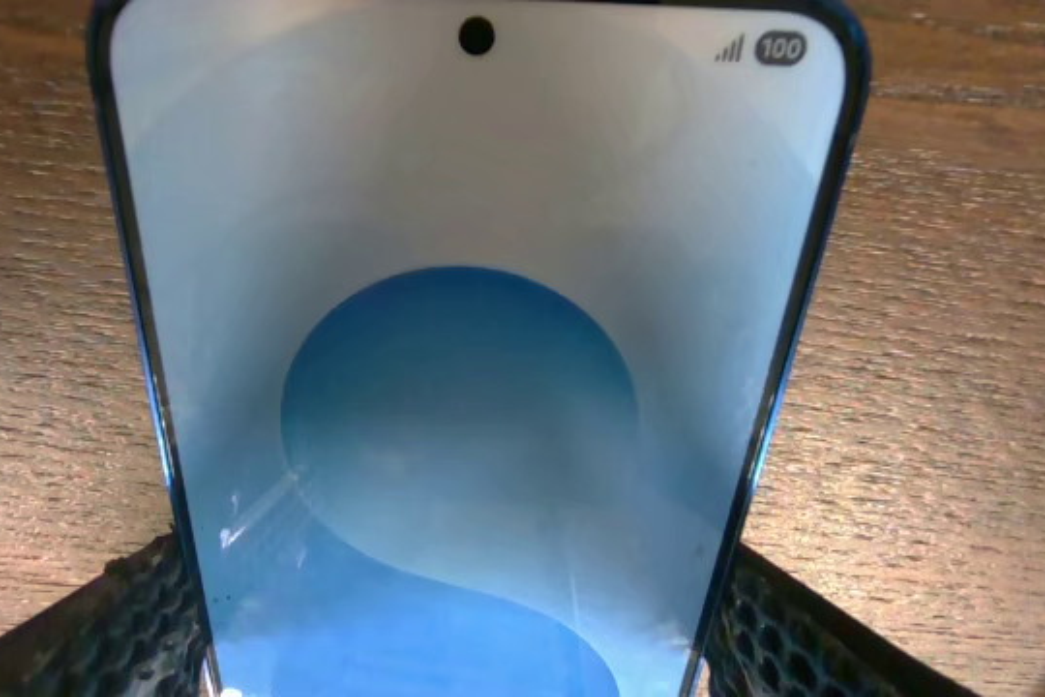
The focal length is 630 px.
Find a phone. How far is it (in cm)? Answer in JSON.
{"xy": [477, 204], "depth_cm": 6.4}
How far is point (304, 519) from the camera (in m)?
0.08
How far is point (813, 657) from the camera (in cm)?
7.2
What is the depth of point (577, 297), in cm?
6.8
